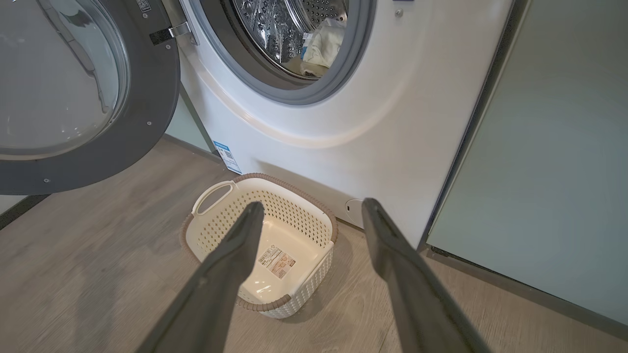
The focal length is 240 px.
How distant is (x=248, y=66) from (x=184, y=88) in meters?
0.242

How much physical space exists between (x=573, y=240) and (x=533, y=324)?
0.832ft

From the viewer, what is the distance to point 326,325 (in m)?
0.465

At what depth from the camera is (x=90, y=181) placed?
46.4cm

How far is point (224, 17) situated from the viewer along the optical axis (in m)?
0.430

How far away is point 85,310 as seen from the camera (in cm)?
55.7

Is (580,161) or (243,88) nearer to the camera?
(580,161)

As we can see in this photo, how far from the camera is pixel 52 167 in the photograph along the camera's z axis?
40.5 cm

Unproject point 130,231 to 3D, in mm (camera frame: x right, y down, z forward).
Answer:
(-554, 169, 715)

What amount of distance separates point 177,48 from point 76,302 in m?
0.673

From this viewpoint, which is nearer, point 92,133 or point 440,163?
point 440,163

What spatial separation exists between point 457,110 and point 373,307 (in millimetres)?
400

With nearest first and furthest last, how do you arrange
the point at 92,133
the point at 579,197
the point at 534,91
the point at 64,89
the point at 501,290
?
the point at 534,91 → the point at 579,197 → the point at 64,89 → the point at 92,133 → the point at 501,290

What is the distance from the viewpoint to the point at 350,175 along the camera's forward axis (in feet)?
1.494

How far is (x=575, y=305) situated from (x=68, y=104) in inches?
36.01

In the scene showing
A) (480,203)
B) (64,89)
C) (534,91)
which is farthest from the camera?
(64,89)

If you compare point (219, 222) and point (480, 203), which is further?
point (219, 222)

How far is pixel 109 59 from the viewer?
38.9 cm

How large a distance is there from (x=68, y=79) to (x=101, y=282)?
52.0 cm

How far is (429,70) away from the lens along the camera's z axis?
254 mm

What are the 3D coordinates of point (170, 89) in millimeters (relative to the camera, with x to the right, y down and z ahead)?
(-284, -172, 474)

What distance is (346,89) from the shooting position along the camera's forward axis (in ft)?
1.152

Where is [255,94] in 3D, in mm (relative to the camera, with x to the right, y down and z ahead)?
(-115, -161, 478)
